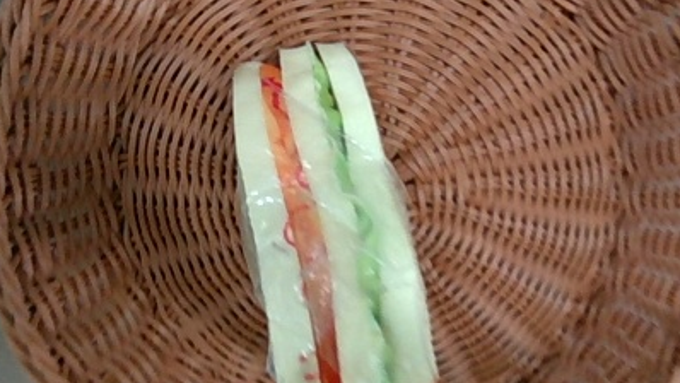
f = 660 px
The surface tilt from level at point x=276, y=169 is 40 deg.
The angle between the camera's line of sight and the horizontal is 79 deg.
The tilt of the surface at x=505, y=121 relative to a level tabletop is 4 deg.
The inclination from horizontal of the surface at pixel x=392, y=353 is 47 deg.
